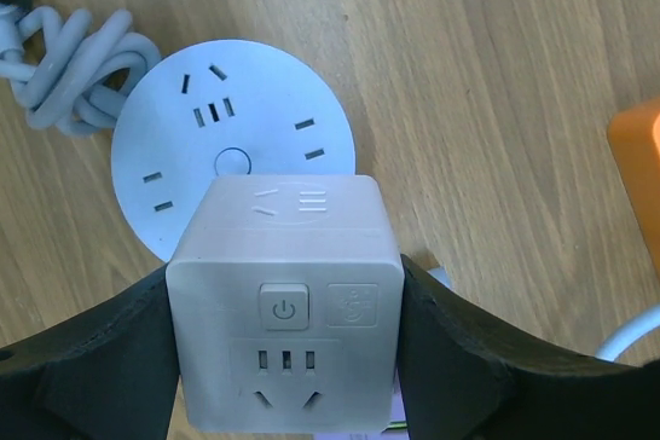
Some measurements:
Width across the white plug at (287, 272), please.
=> The white plug at (287, 272): about 2.3 inches.
